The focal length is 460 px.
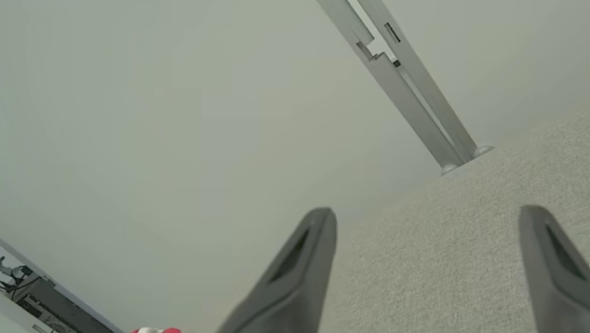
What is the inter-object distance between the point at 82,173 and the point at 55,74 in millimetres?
207

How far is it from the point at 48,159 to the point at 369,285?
2.823 feet

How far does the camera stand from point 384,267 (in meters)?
0.400

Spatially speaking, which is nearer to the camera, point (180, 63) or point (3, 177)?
point (180, 63)

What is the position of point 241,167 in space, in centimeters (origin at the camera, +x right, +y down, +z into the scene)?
(-9.5, 0.3, 92.2)

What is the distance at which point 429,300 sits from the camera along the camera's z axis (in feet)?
1.045

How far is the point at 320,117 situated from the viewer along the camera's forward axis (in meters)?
0.818

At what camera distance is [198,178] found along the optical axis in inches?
38.07

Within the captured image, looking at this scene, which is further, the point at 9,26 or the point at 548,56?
the point at 9,26

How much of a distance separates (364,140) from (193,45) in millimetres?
321

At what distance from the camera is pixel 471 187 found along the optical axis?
409 millimetres

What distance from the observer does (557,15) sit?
0.608 metres

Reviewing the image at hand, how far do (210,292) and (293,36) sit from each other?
0.642m

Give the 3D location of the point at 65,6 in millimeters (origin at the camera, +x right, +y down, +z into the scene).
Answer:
(-365, -260, 865)

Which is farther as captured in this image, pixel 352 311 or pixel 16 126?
pixel 16 126

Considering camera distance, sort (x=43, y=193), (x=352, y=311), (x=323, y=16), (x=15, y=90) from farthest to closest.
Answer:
1. (x=43, y=193)
2. (x=15, y=90)
3. (x=323, y=16)
4. (x=352, y=311)

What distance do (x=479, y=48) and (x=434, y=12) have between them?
8.9 cm

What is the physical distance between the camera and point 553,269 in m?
0.080

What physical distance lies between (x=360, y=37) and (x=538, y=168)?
440 mm

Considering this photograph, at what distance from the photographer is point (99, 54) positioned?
0.891 meters

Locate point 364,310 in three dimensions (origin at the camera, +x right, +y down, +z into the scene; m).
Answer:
(0.056, 0.118, 0.370)

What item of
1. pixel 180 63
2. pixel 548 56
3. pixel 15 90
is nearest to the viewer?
pixel 548 56

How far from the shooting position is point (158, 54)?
855 millimetres
